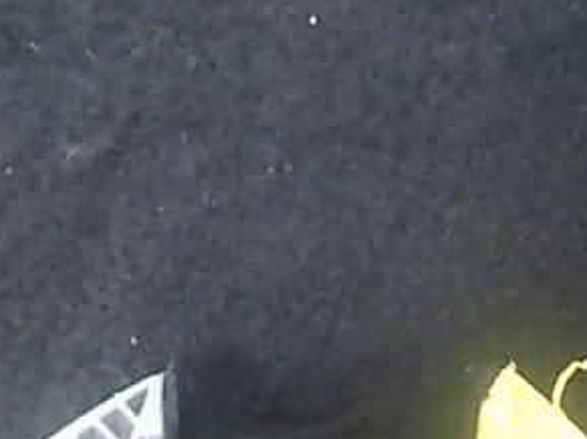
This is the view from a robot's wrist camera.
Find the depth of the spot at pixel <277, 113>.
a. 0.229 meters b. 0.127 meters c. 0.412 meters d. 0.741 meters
b
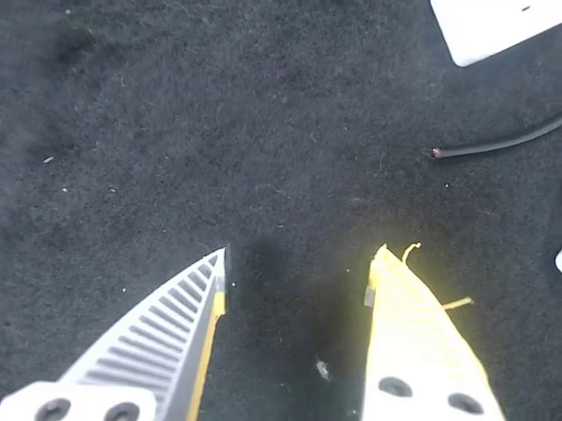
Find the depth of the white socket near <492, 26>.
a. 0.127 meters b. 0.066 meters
a
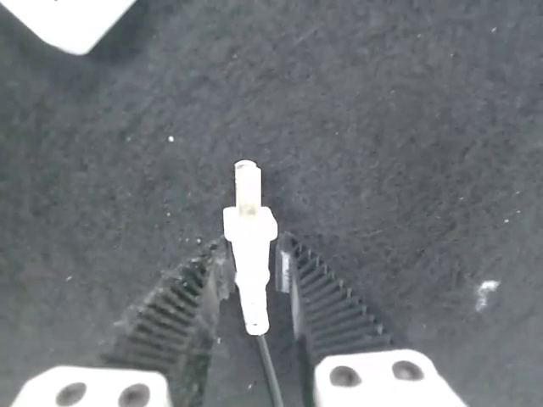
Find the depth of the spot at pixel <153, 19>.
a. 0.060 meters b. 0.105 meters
b
